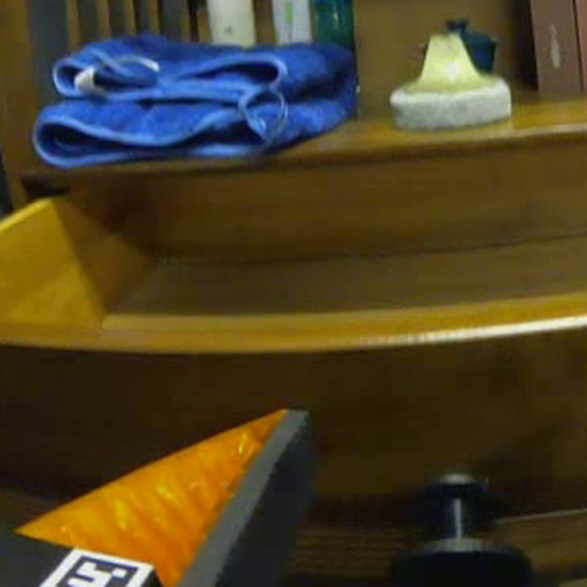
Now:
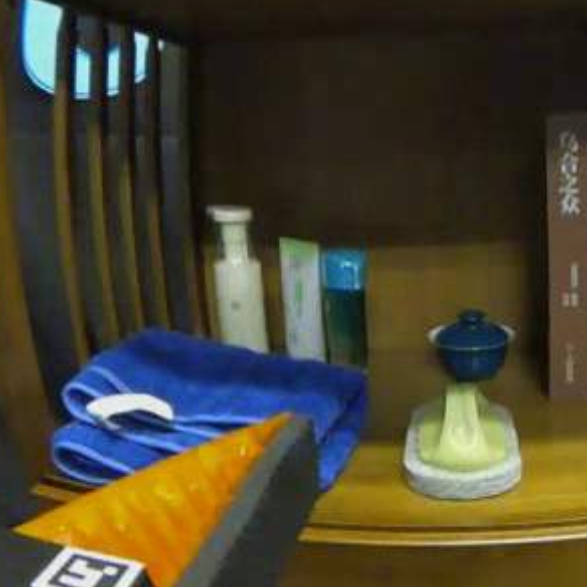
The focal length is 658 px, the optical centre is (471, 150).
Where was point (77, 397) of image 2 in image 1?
[66, 72]
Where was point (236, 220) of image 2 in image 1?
out of view
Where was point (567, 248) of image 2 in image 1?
out of view
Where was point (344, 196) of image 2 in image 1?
out of view
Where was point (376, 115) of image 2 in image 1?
out of view
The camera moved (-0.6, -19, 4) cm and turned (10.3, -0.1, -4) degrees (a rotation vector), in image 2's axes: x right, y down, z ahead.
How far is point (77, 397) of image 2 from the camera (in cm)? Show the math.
Same point in image 1: (66, 72)
Lens distortion: too large to triangulate
Estimated depth ≈ 33.1 cm
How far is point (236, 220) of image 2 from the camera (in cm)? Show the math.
Same point in image 1: out of view, so can't triangulate
Estimated depth ≈ 54.2 cm
